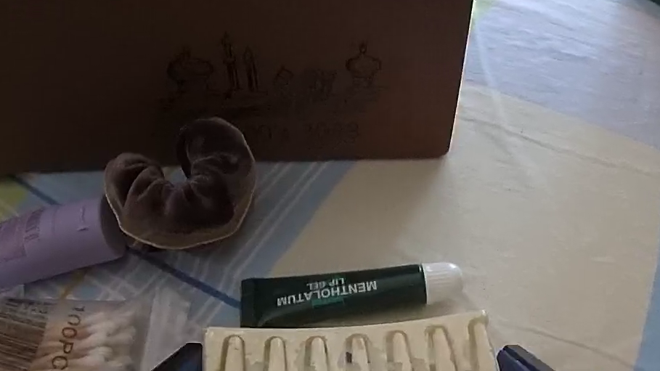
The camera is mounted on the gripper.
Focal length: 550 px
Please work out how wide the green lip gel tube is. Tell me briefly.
Best guess: 0.6 inches.
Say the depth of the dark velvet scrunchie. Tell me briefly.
Somewhere near 7.7 inches.
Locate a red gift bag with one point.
I don't see a red gift bag.
